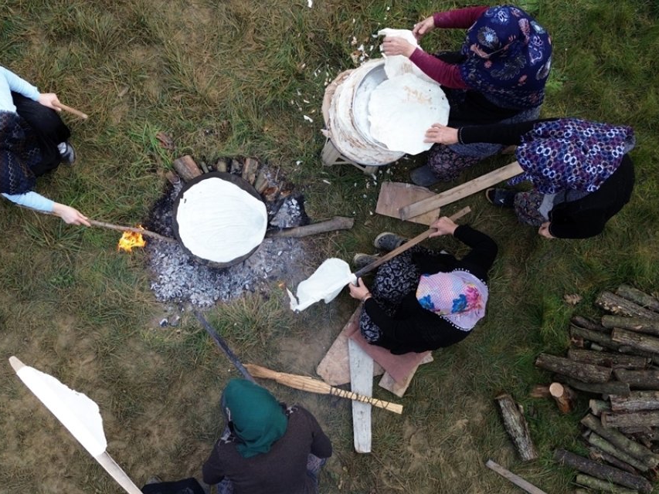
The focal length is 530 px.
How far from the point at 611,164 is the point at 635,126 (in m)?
2.19

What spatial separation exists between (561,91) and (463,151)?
144cm

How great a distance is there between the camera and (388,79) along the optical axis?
361 centimetres

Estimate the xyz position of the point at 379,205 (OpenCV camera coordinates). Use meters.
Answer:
(0.43, -0.36, 4.66)

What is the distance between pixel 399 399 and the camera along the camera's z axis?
4.72 metres

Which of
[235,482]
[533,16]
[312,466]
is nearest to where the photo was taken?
[235,482]

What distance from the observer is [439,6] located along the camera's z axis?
4.84m

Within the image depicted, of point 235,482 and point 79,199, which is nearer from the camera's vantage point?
point 235,482

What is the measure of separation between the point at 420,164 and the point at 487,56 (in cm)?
149

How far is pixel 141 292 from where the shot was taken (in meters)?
4.38

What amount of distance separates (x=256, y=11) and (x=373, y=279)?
2552 mm

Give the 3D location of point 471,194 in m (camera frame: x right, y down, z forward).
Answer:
(1.24, -0.47, 4.77)

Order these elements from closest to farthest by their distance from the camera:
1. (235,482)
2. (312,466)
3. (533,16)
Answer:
(235,482), (312,466), (533,16)

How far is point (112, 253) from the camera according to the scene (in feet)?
14.3

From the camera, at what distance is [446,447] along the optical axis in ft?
15.7

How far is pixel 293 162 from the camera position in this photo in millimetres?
4614

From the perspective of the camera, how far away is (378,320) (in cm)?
407

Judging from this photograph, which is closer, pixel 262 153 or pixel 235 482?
pixel 235 482

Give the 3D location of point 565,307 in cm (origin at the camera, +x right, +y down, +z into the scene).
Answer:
(209, 54, 489)

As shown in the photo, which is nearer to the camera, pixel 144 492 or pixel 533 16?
pixel 144 492

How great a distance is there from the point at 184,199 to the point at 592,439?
13.2 ft

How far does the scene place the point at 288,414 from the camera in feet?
12.3

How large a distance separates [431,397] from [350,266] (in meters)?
1.37
